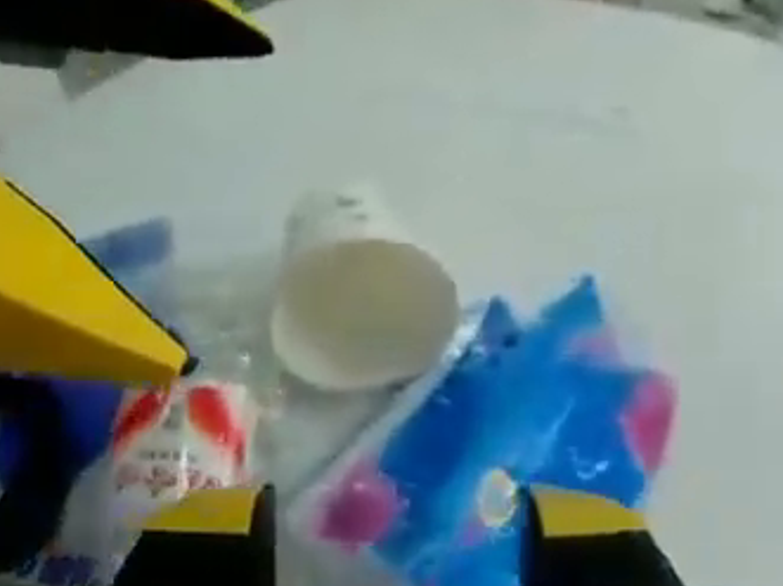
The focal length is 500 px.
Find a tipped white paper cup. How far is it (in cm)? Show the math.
Position in the image: (360, 294)
Opposite edges: (277, 289), (455, 289)
Span in the image = 455 − 277 = 178 px
Real span ≈ 6.6 cm
Depth = focal length × real span / span in the image = 500 × 6.6 / 178 = 18.5 cm
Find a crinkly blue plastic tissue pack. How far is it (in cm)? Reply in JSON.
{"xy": [512, 447], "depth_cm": 14.9}
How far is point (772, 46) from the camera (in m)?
0.656
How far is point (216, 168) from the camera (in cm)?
37.5
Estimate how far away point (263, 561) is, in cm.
8.3
